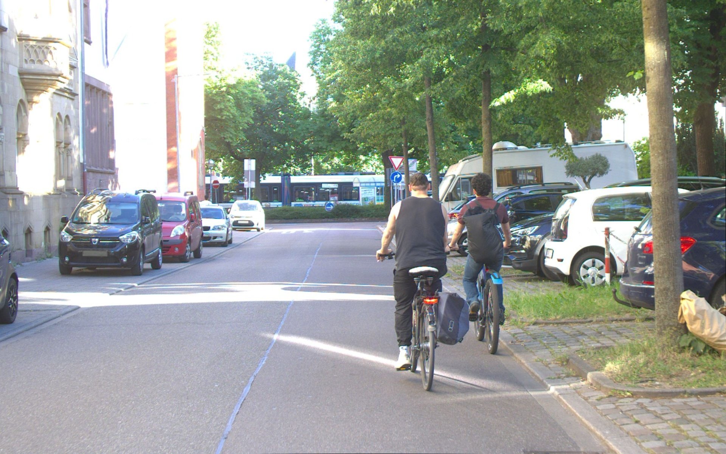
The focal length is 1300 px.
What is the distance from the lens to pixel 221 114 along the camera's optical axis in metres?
76.2

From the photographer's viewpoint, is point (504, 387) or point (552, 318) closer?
point (504, 387)

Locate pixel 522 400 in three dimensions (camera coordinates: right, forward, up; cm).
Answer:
(124, 995, -136)

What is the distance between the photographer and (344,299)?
19.0 meters

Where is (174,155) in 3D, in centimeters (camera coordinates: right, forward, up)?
(-887, 6178, 318)

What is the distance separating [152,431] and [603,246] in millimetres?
11518

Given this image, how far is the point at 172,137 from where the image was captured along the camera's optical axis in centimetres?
6181

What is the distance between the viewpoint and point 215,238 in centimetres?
3712

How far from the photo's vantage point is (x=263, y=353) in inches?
504

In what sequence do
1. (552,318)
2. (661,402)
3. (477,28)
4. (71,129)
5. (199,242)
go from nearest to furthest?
(661,402), (552,318), (477,28), (199,242), (71,129)

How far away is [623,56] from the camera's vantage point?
79.7 feet

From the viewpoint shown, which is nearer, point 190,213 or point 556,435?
point 556,435

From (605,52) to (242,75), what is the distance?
4978 cm

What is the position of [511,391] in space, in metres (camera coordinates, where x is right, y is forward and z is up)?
(1.22, 10.44, -1.35)

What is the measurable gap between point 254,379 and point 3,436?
277 centimetres

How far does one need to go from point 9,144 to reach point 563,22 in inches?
512

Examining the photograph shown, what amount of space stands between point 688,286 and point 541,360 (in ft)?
6.41

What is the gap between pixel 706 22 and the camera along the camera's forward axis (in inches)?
1097

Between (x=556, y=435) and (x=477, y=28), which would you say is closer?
(x=556, y=435)

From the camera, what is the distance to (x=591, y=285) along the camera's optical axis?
17.4 metres

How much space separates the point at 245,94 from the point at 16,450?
220ft

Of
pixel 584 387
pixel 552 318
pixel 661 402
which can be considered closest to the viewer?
pixel 661 402

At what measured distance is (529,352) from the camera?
12792 millimetres
